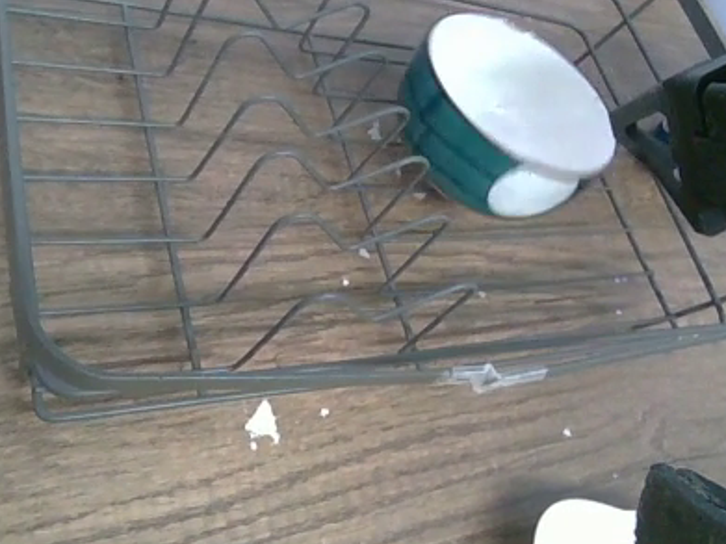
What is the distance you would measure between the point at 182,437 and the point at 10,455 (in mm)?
65

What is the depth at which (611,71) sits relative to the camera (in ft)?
1.995

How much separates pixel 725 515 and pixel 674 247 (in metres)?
0.490

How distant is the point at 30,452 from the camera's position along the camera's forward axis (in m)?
0.254

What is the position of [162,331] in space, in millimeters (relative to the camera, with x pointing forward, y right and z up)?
(301, -85, -25)

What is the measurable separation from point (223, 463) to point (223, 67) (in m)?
0.211

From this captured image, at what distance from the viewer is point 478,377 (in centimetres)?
37.7

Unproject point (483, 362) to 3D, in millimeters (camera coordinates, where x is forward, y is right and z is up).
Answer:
(387, 62, -47)

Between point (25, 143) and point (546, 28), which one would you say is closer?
point (25, 143)

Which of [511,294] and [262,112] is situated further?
[511,294]

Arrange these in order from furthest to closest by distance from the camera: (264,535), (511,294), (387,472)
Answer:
(511,294)
(387,472)
(264,535)

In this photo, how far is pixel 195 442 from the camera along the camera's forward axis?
0.288 meters

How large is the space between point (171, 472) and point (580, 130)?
24.8 cm

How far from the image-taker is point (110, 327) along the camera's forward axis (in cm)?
28.9

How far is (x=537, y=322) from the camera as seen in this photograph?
426 mm

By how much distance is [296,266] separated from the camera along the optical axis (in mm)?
354

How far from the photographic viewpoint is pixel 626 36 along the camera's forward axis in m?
0.650

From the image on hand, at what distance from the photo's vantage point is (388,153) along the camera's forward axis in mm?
425

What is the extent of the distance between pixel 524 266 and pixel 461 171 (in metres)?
0.109

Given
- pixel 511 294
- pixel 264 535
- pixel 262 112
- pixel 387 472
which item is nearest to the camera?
pixel 264 535

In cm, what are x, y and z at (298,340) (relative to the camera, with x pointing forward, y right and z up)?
(33.6, -3.0, -3.2)

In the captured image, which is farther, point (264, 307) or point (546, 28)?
point (546, 28)

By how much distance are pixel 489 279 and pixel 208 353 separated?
180 mm
